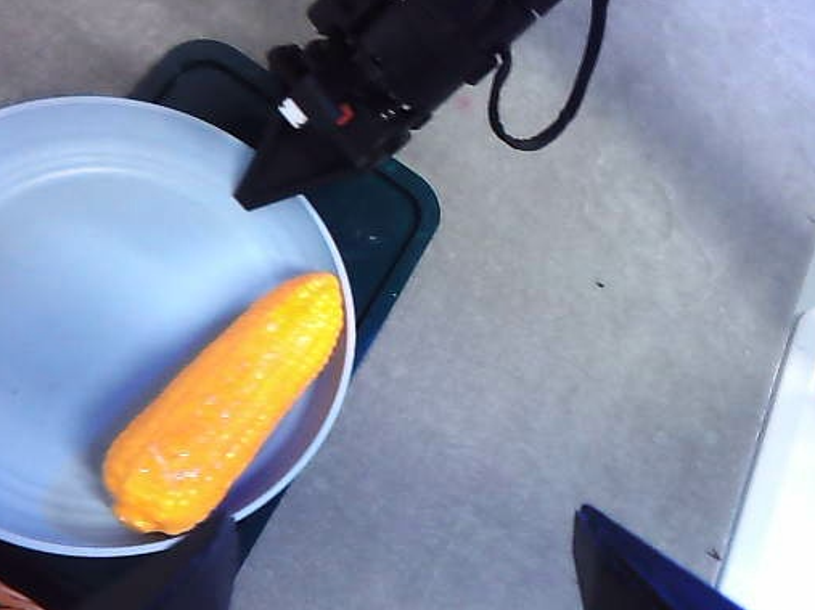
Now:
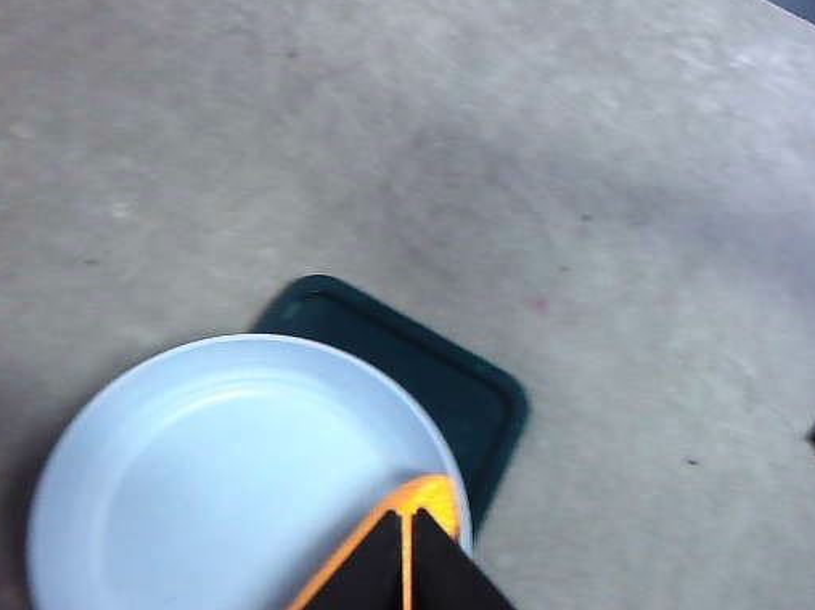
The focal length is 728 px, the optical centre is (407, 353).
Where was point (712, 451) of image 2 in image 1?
[622, 275]
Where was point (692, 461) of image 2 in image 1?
[600, 283]
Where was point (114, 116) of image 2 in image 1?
out of view
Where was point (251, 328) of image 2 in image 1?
[124, 94]
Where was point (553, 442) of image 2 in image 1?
[461, 253]
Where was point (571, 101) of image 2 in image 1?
out of view
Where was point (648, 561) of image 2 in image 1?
[543, 378]
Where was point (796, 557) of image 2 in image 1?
[687, 383]
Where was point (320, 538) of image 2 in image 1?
[200, 335]
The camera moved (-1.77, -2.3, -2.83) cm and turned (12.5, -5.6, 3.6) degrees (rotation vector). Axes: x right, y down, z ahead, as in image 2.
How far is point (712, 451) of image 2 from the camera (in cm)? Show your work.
Same point in image 1: (622, 275)
Lens distortion: small
With the camera's turn undone = (622, 275) rotated by (-12.5, 5.6, -3.6) degrees = (701, 418)
Shift in y = 418 - 451 = -33 px
Pixels from centre = 418 - 353 = 65 px
Depth = (focal length * move down - pixels from centre * move ahead) / shift = (728 * (-2.3) - 65 * (-2.83)) / (-33) = (-1674.4 - (-183.95)) / (-33) = -1490.45 / (-33) = 45.2 cm
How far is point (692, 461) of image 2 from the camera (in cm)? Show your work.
Same point in image 1: (600, 283)
Lens distortion: small
With the camera's turn undone = (600, 283) rotated by (-12.5, 5.6, -3.6) degrees = (679, 428)
Shift in y = 428 - 461 = -33 px
Pixels from centre = 428 - 353 = 75 px
Depth = (focal length * move down - pixels from centre * move ahead) / shift = (728 * (-2.3) - 75 * (-2.83)) / (-33) = (-1674.4 - (-212.25)) / (-33) = -1462.15 / (-33) = 44.3 cm
